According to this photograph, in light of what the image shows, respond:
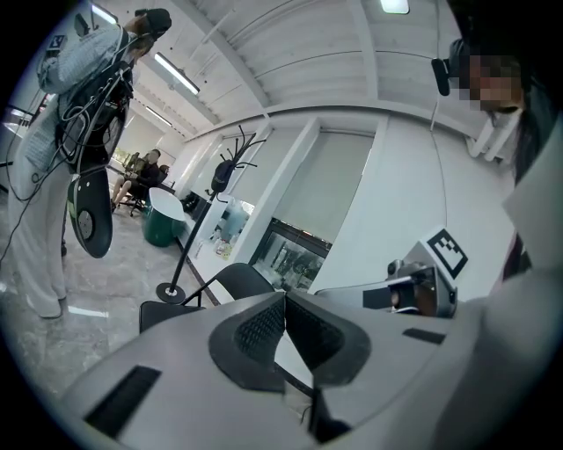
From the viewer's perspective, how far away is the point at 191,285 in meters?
1.296

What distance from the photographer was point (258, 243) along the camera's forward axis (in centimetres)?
147.2

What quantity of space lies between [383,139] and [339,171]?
55.1 centimetres

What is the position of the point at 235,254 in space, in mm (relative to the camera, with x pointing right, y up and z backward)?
(-487, -287, -1275)

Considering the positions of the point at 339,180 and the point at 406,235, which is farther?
the point at 339,180

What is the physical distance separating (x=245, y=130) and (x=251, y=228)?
2471 mm

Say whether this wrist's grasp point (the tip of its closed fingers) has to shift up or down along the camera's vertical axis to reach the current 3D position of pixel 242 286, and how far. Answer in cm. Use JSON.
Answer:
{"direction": "down", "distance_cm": 25.0}

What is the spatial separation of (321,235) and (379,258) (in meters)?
0.516

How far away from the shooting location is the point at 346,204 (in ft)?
3.722

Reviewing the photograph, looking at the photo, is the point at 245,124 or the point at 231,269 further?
the point at 245,124

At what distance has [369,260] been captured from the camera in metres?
0.779

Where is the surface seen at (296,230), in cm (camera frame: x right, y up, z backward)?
(12.8, -4.9, -137.0)

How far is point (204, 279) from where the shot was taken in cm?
139.4

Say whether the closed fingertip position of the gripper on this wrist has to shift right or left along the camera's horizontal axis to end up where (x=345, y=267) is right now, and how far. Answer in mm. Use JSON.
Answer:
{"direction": "right", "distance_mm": 413}

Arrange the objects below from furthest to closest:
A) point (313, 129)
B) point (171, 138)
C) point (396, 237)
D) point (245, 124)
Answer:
point (171, 138) > point (245, 124) > point (313, 129) > point (396, 237)

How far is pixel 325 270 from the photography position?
868 mm

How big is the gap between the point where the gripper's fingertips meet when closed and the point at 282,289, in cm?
135.4

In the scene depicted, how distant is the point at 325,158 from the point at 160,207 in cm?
233.8

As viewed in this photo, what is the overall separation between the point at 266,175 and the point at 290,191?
0.462 m

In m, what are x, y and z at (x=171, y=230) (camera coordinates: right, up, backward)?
(-1.695, -0.071, -1.645)

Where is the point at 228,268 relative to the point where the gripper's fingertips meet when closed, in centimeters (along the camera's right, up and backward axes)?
(-32.7, -19.2, -60.1)

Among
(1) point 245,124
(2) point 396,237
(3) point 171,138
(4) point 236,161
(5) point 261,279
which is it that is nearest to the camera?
(5) point 261,279

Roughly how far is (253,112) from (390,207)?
9.439 ft

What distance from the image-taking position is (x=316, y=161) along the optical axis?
143.3 cm

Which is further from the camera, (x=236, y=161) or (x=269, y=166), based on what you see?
(x=269, y=166)

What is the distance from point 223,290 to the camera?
1.218 metres

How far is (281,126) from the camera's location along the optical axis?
1.922 meters
